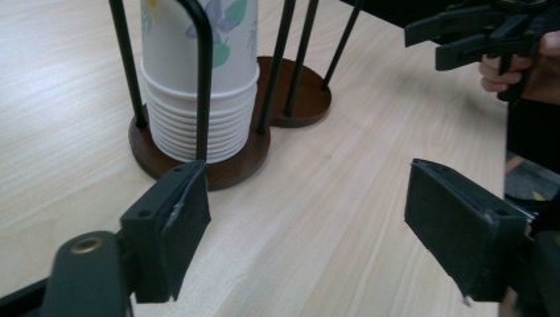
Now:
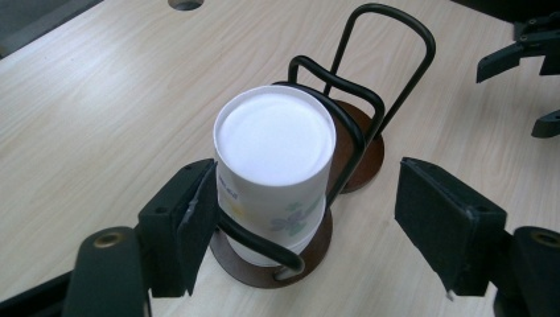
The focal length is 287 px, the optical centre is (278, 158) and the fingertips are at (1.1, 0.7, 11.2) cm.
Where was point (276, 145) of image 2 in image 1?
out of view
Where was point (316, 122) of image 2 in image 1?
out of view
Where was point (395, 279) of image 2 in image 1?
[333, 202]
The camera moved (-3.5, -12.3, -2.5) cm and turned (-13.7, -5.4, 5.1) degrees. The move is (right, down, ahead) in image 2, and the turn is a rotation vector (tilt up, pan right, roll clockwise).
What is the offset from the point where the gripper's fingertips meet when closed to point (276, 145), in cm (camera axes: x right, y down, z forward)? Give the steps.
Same point in image 1: out of view, so can't triangulate
Estimated depth ~ 13.6 cm
Right of the camera = (x - centre x) * depth / focal length = (276 - 278) * 13.6 / 287 = -0.1 cm
Down from the camera = (y - centre y) * depth / focal length = (145 - 158) * 13.6 / 287 = -0.6 cm
Offset = (right, down, depth) - fingertips = (-0.1, -0.6, 13.6) - (1.1, 0.7, 11.2) = (-1.2, -1.3, 2.4) cm
If I closed now, would that point be between the fingertips? no
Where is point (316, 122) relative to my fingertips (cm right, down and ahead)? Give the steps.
Same point in image 1: out of view, so can't triangulate
Estimated depth ~ 14.2 cm
Right of the camera = (x - centre x) * depth / focal length = (316 - 278) * 14.2 / 287 = 1.9 cm
Down from the camera = (y - centre y) * depth / focal length = (122 - 158) * 14.2 / 287 = -1.8 cm
Offset = (right, down, depth) - fingertips = (1.9, -1.8, 14.2) - (1.1, 0.7, 11.2) = (0.8, -2.5, 3.0) cm
If I closed now, would that point be between the fingertips? no
